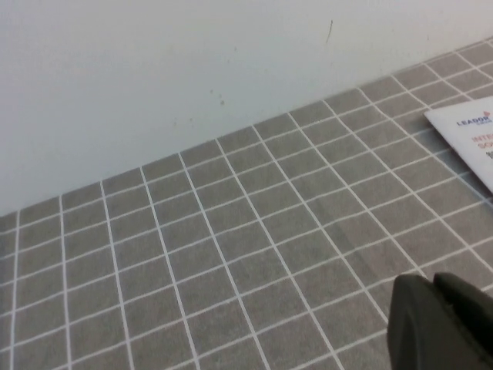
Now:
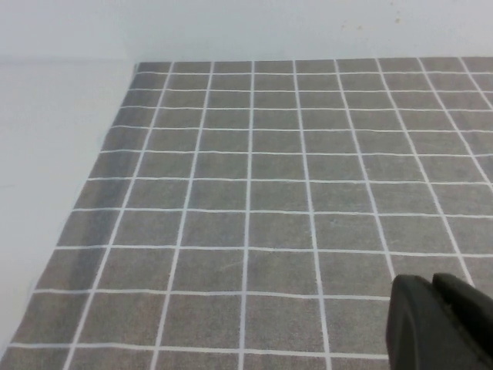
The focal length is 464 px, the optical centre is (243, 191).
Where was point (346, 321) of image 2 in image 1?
out of view
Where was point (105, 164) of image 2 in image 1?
out of view
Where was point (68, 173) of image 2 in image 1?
out of view
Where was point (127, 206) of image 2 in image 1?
out of view
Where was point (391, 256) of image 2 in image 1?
out of view
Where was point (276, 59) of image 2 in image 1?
[120, 172]
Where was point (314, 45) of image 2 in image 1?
[151, 147]
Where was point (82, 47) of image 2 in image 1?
out of view
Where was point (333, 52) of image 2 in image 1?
[172, 146]
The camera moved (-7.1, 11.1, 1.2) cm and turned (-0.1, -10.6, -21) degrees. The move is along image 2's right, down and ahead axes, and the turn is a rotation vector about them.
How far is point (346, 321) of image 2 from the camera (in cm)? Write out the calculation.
In image 1: out of view, so can't triangulate
Depth by eye ≈ 29.8 cm
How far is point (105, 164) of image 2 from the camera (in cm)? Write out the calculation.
In image 1: out of view, so can't triangulate
Depth by eye ≈ 43.2 cm
